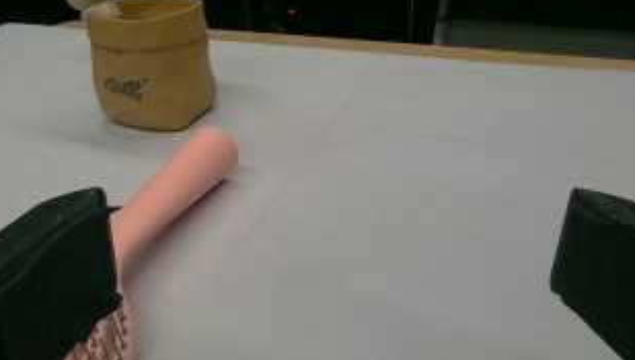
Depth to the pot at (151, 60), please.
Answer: 27.6 centimeters.
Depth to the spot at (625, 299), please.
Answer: 7.3 centimeters.
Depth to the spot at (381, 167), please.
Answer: 26.2 centimeters.
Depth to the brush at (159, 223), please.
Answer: 20.1 centimeters.
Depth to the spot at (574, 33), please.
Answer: 149.5 centimeters.
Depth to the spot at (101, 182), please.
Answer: 25.6 centimeters.
